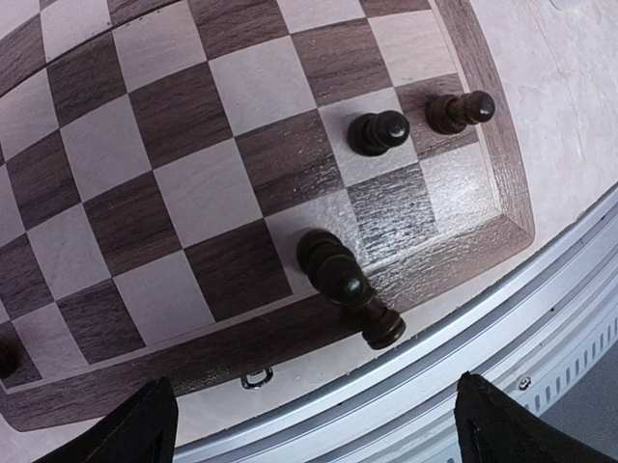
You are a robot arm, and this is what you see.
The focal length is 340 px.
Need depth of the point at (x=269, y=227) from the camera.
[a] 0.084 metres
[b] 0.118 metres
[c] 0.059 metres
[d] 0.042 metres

b

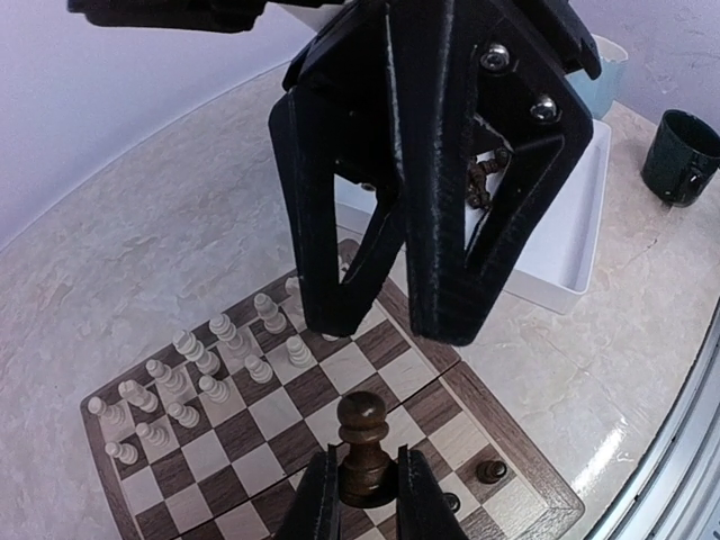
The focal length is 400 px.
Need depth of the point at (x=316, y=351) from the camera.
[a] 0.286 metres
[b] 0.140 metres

a

